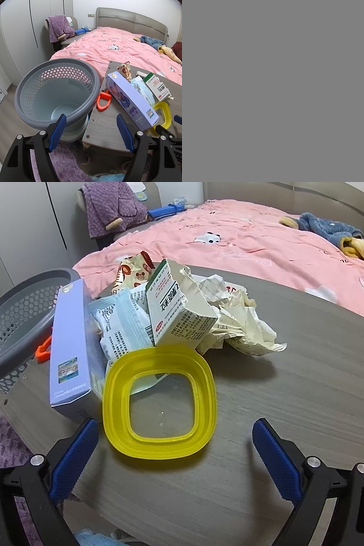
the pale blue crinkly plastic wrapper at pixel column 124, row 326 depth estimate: 5.9 inches.
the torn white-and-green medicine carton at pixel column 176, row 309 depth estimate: 4.6 inches.
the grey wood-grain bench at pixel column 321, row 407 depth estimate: 5.1 inches.
